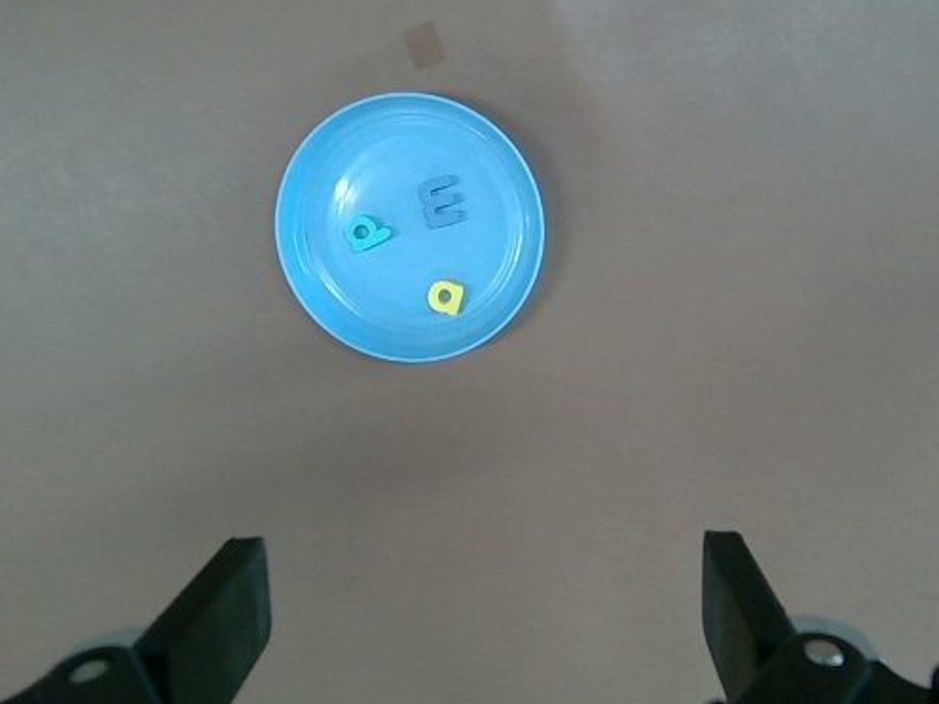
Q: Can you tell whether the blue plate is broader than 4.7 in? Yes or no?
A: Yes.
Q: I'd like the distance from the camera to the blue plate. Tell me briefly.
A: It's 22 in away.
